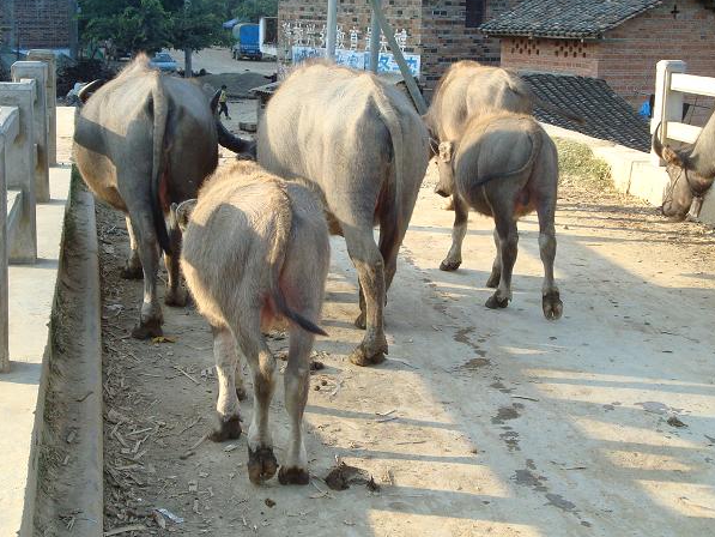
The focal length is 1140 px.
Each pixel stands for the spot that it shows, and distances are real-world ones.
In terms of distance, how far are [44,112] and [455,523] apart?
210 inches

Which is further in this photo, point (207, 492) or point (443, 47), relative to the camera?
point (443, 47)

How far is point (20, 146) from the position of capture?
6.59 metres

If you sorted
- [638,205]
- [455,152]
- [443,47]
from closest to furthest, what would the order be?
[455,152] → [638,205] → [443,47]

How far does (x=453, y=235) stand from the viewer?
9313 mm

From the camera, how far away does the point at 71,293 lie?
759 cm

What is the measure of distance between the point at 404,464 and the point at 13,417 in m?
1.88

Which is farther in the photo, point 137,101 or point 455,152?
point 455,152

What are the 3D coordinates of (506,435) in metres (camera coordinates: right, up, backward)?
(0.76, -0.85, -5.83)

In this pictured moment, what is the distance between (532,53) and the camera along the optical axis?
2800 cm

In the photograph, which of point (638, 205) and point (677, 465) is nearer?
point (677, 465)

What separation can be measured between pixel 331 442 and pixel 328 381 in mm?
879

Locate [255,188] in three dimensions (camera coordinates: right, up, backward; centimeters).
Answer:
(-46, 36, -518)

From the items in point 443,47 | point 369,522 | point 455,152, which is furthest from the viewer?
point 443,47

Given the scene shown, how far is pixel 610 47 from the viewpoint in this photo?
26.0 meters

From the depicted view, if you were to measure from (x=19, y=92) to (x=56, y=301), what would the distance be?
127 cm

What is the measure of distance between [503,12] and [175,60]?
2301 centimetres

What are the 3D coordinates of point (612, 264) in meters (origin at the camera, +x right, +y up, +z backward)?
(2.15, 0.04, -9.63)

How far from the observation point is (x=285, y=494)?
5.09 meters

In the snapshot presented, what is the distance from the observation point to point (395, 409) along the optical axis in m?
6.16

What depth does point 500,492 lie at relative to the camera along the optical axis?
204 inches

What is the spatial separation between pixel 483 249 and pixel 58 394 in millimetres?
5086

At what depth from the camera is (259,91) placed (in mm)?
10328
